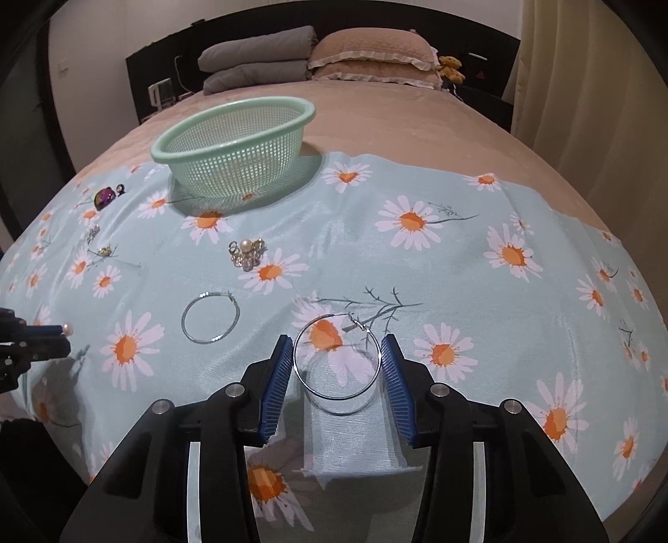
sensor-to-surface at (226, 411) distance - 2.4 in.
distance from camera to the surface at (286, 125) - 8.4 in.
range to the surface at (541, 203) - 9.6 in.
